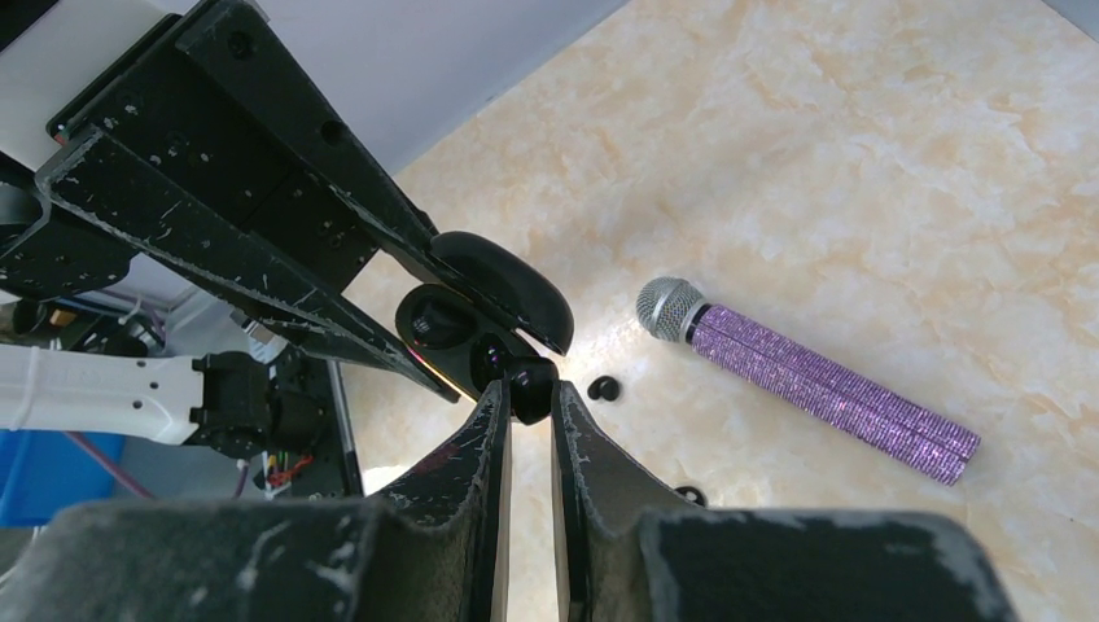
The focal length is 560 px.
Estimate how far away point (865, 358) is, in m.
0.40
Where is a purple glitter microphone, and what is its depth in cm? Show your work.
Pixel: (806, 379)
Edges: (792, 402), (816, 354)
Span in pixels = √((816 - 792)² + (402 - 354)²) = 54 px
Real span ≈ 3.6 cm
Depth = focal length · real span / span in pixels = 560 · 3.6 / 54 = 37.3 cm
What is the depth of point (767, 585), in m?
0.03
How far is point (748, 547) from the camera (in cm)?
3.2
